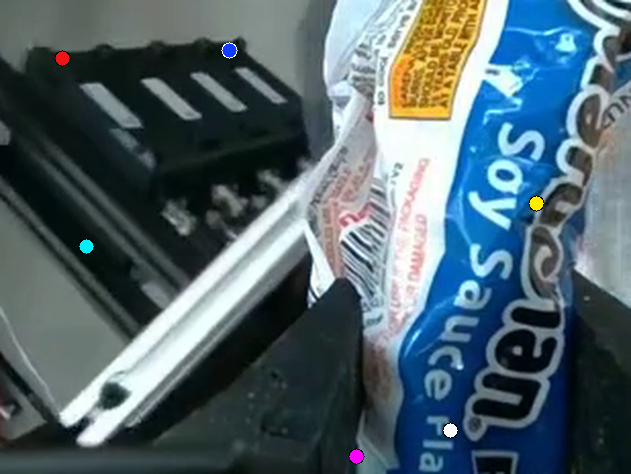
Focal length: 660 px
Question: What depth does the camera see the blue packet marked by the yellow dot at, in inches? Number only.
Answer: 2.9

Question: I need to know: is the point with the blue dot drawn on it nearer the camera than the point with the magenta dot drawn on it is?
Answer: no

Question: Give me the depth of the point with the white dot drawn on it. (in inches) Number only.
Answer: 3.0

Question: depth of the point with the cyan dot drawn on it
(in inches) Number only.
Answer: 14.9

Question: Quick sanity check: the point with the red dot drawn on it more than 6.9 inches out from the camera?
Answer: yes

